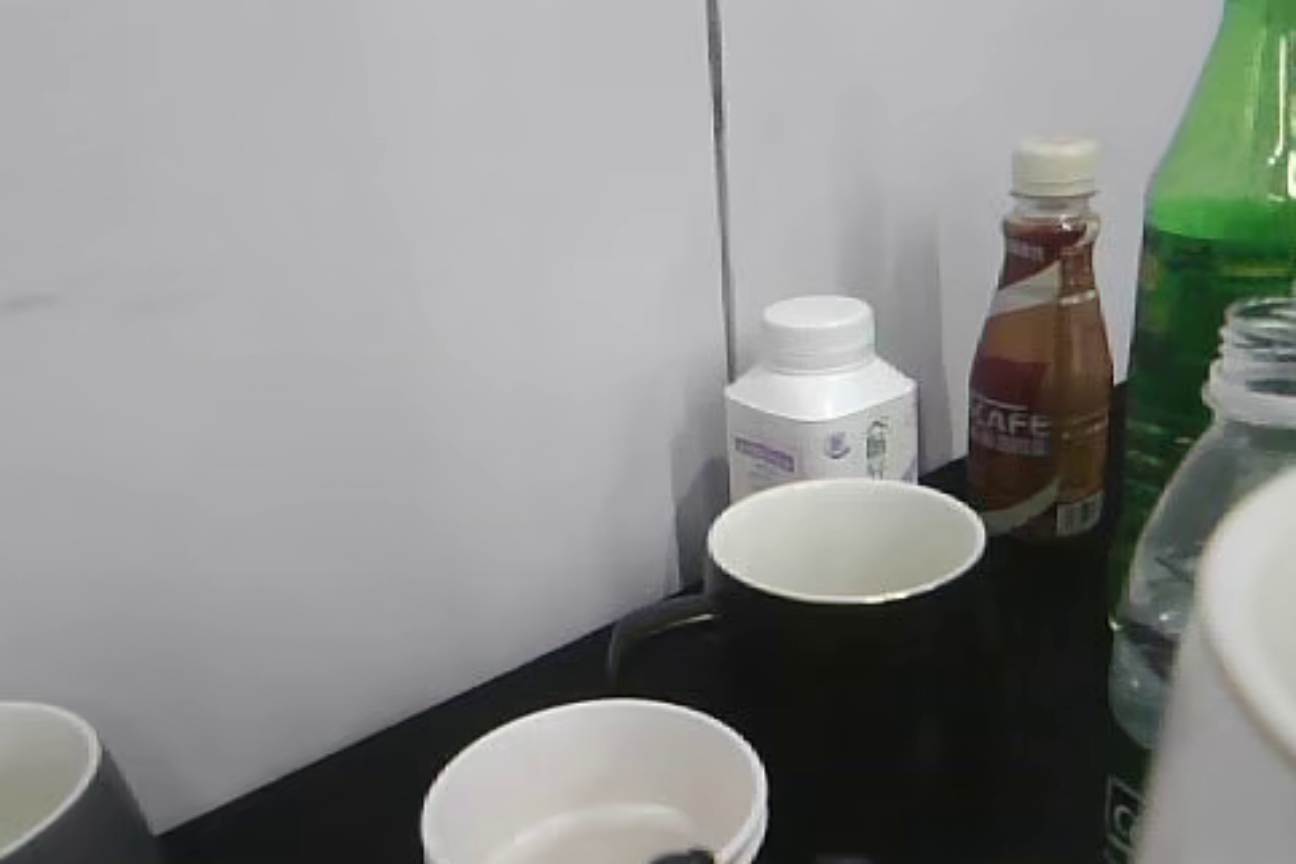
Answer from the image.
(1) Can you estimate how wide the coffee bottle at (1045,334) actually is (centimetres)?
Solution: 4.6cm
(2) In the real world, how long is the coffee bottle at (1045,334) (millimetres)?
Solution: 138mm
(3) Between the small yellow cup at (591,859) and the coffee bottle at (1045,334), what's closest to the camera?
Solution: the small yellow cup
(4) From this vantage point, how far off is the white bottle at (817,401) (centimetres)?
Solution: 41.4cm
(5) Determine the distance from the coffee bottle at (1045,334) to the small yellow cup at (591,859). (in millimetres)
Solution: 286mm
